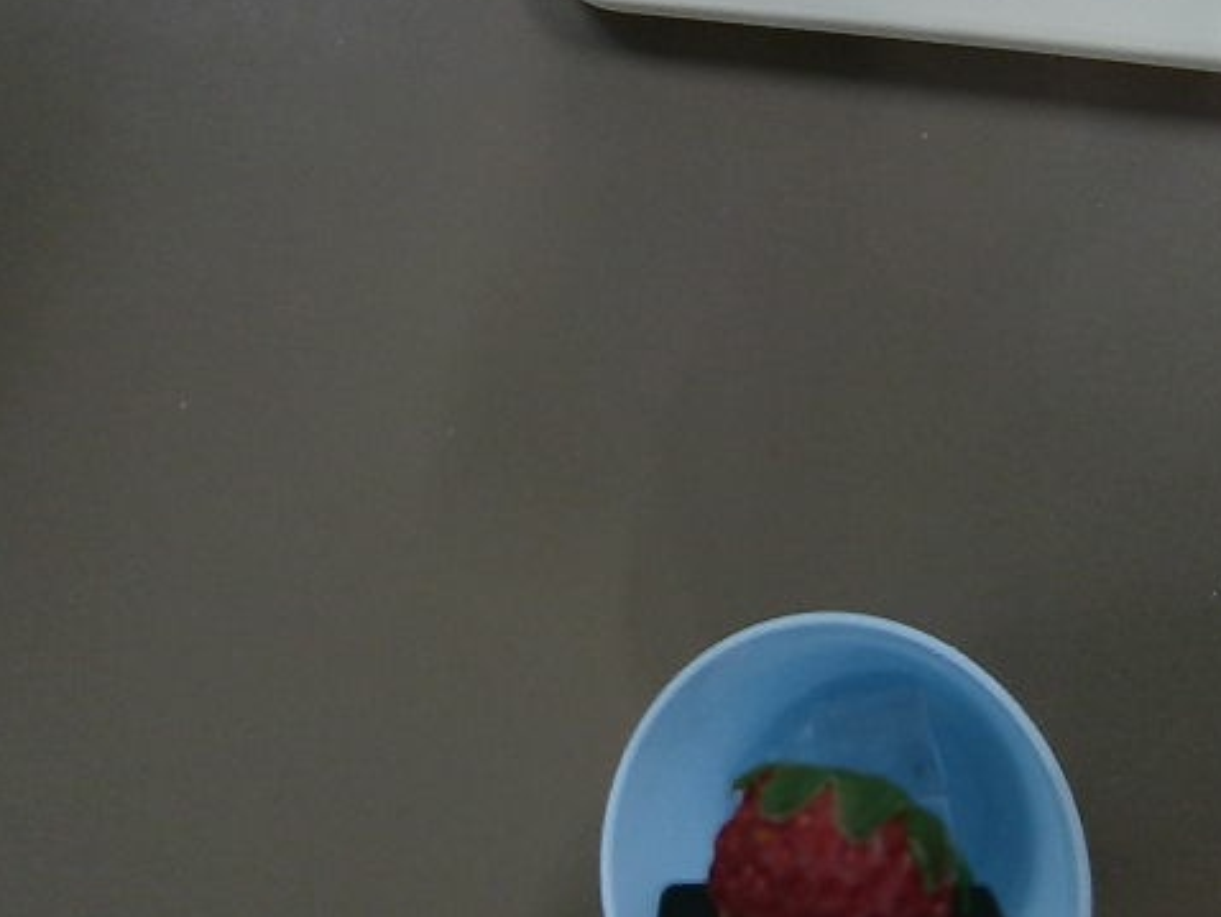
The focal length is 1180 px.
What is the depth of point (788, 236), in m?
0.304
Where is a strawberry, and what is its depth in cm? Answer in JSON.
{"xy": [821, 844], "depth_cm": 17.6}
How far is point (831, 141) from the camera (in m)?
0.309
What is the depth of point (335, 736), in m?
0.295
